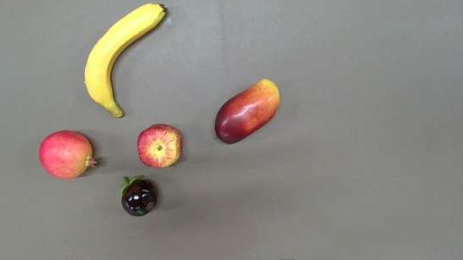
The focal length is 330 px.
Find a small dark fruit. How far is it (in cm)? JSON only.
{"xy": [139, 197], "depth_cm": 52.4}
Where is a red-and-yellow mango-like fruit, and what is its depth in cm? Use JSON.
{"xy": [247, 111], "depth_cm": 49.5}
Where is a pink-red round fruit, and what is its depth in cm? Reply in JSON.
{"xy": [66, 155], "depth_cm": 49.0}
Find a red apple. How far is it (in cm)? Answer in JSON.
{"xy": [160, 146], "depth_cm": 49.5}
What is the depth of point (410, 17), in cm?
52.2
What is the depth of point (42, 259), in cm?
59.5
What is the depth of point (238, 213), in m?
0.583
